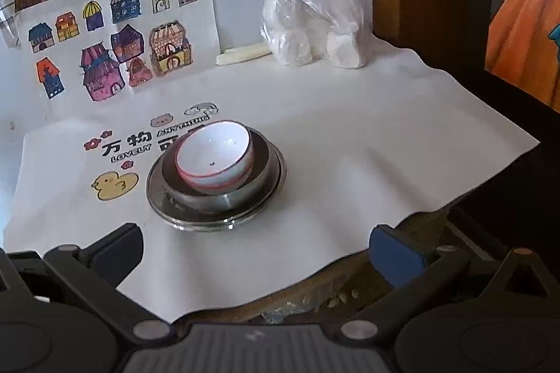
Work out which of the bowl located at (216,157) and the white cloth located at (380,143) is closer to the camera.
The bowl.
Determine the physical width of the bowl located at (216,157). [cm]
It measures about 8.7 cm.
